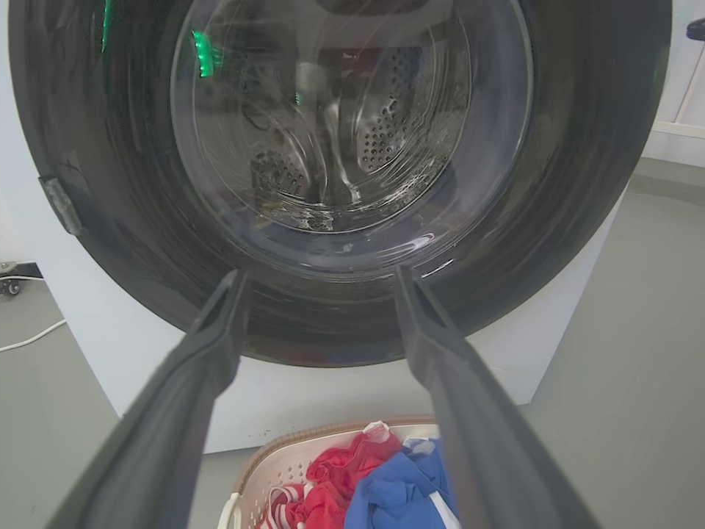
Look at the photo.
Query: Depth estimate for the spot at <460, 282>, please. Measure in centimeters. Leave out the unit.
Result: 37
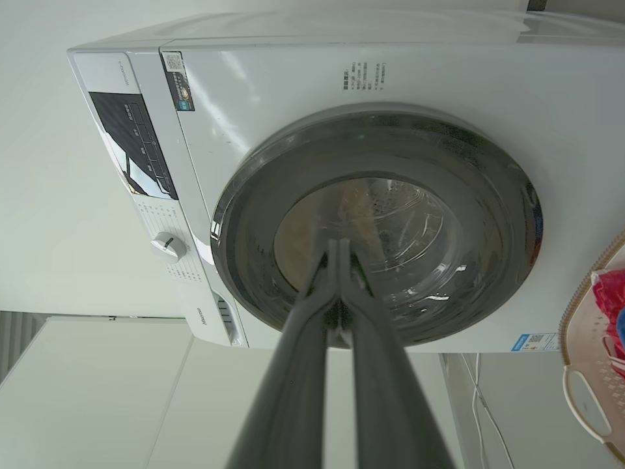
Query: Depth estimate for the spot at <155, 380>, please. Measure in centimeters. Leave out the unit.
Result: 148
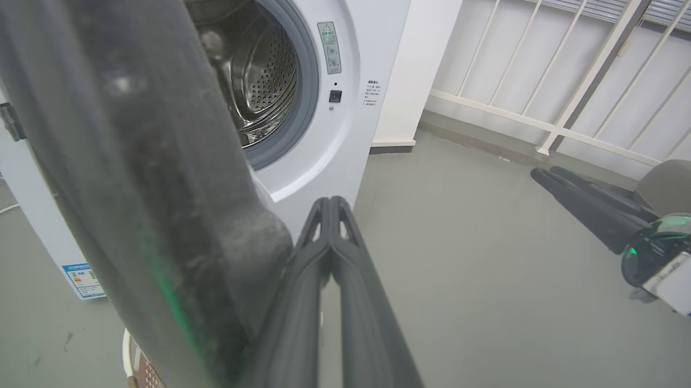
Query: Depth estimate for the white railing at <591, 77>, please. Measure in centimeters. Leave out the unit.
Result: 121
